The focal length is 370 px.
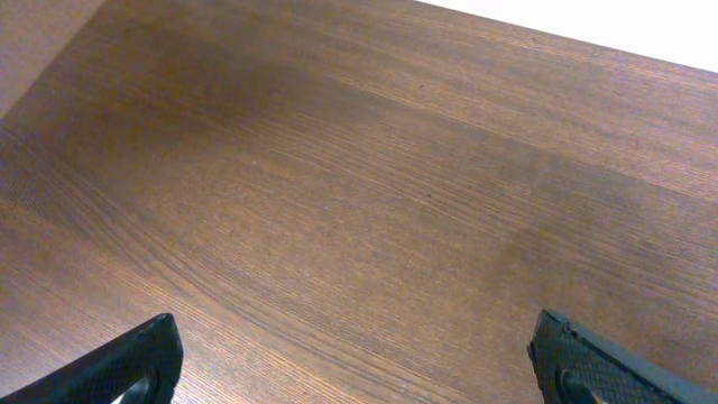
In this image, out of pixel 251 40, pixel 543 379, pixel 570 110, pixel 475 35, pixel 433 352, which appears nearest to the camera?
pixel 543 379

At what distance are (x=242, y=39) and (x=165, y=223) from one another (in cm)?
25.4

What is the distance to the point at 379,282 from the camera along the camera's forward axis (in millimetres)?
333

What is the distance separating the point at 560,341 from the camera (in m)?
0.083

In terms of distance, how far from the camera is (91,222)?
39.1 cm

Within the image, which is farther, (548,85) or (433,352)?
(548,85)

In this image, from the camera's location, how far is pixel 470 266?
0.328m

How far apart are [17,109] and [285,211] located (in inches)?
15.87

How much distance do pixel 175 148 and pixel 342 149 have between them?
0.195 metres

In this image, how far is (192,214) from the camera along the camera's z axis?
1.249ft

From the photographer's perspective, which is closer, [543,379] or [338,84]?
[543,379]

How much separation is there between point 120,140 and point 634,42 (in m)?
0.582

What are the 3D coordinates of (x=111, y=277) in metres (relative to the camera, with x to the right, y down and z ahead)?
(-0.251, 0.076, 0.365)

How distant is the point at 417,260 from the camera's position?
336mm

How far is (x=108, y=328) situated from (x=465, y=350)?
0.332m

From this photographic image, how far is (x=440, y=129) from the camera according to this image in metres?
0.385

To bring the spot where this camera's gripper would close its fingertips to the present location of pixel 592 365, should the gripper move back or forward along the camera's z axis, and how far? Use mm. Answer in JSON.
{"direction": "back", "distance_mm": 24}

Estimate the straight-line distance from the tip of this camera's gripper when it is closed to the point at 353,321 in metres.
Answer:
0.238

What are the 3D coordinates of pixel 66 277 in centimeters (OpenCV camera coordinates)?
(-30.2, 7.7, 37.1)

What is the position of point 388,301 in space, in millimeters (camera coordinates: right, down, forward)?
(26, 88, 325)

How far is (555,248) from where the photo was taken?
12.80 inches

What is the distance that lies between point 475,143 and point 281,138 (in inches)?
8.19

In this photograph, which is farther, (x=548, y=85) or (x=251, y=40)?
(x=251, y=40)

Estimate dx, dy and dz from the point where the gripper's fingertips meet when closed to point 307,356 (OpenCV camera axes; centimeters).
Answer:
(-4.4, 10.0, 22.1)

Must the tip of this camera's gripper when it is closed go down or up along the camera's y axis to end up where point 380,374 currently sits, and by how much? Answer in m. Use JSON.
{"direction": "down", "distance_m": 0.110}

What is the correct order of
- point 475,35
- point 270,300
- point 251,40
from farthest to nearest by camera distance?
point 251,40, point 475,35, point 270,300

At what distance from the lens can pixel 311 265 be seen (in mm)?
346
